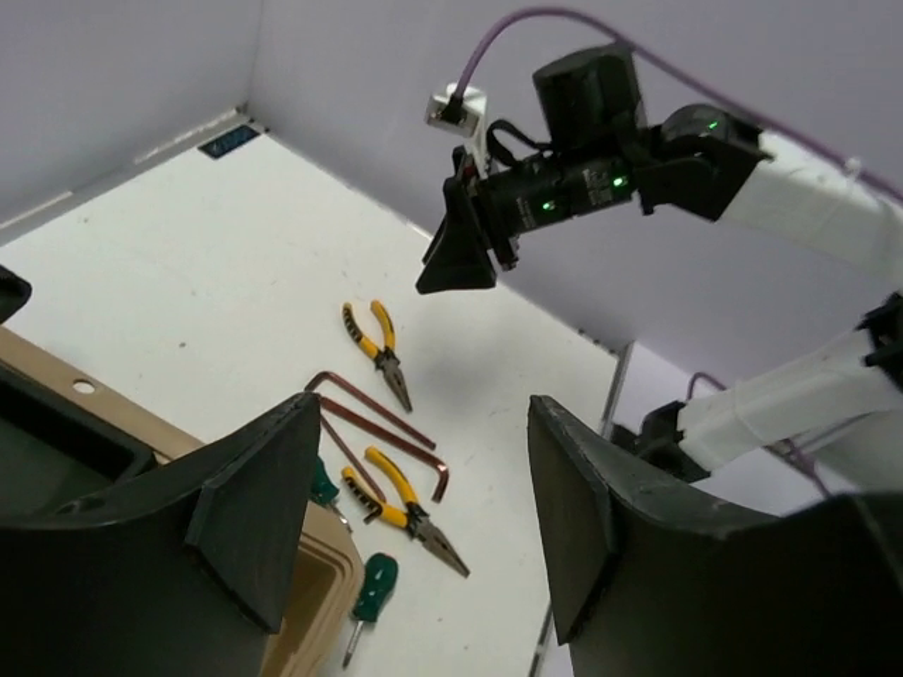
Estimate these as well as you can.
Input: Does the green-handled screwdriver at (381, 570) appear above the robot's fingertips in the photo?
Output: nope
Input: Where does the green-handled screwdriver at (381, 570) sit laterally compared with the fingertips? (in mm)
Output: left 49
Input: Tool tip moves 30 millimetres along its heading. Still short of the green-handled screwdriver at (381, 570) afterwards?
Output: yep
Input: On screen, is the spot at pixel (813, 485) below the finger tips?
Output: yep
